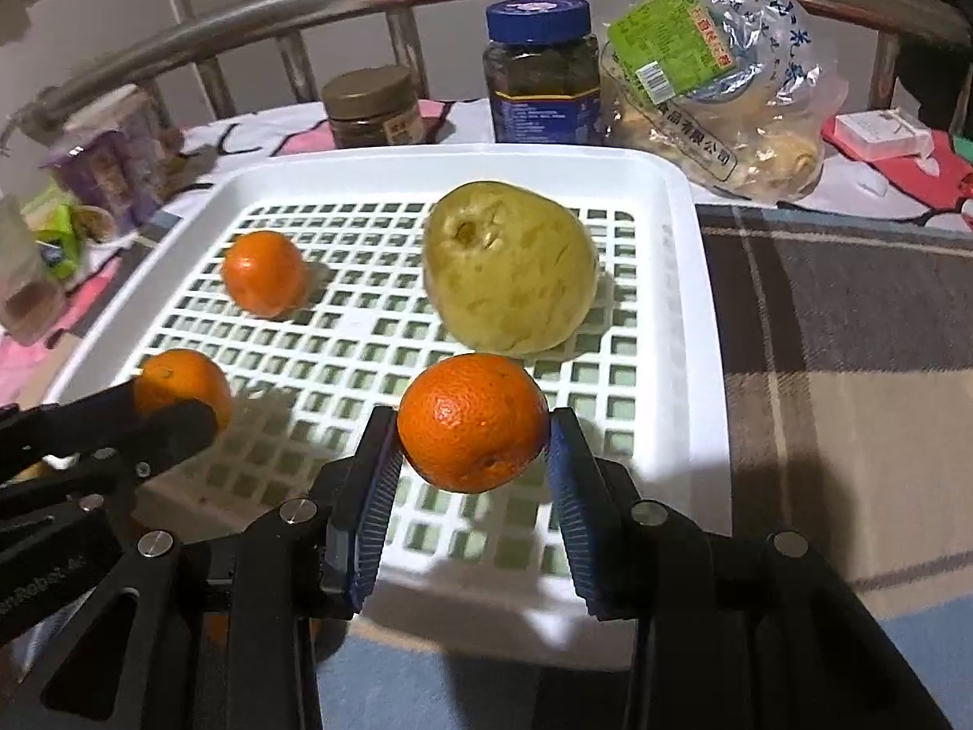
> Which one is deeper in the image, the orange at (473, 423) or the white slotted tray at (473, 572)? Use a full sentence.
Measured from the camera, the farther of the white slotted tray at (473, 572) and the orange at (473, 423) is the white slotted tray.
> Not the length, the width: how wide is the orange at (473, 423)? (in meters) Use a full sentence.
The breadth of the orange at (473, 423) is about 0.035 m.
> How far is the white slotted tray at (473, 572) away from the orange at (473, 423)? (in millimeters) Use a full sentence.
The white slotted tray at (473, 572) and the orange at (473, 423) sit about 71 mm from each other.
